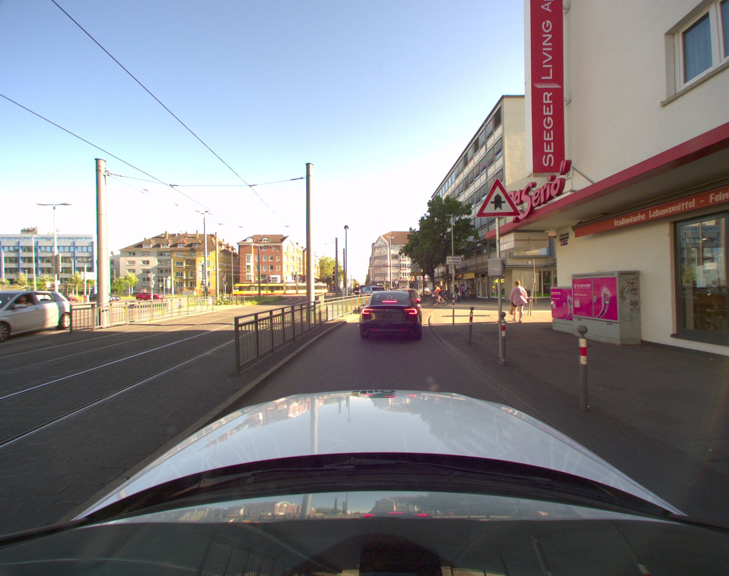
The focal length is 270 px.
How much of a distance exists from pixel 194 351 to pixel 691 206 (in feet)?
34.4

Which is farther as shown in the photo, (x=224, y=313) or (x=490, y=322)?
(x=224, y=313)

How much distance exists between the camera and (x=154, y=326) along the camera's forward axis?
1074cm

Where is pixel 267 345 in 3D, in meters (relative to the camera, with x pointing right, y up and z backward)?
(-2.15, -1.23, -5.72)

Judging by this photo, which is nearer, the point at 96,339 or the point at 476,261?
the point at 96,339

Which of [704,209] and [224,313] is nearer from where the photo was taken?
[704,209]

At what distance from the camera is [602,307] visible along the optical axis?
6.79 meters

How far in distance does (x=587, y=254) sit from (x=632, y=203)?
70.8 inches

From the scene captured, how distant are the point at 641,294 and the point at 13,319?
1769 centimetres

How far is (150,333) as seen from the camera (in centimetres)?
915

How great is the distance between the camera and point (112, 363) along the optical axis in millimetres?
5319

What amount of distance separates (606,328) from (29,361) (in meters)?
13.0

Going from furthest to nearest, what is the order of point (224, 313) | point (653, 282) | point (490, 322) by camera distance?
point (224, 313), point (490, 322), point (653, 282)

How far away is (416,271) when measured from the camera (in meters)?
50.1

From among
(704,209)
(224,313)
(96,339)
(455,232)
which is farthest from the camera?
(455,232)

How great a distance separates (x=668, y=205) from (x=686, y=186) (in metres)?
0.43

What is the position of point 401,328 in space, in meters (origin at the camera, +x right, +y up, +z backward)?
(0.88, -1.13, -7.46)

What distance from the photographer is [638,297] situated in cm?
640

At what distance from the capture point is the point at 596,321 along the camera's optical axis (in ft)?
22.9

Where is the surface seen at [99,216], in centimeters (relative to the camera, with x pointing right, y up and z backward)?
(-1045, 265, -1053)

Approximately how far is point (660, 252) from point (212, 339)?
11184 mm

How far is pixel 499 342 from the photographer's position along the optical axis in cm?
706

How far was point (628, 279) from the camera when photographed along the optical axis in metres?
6.39
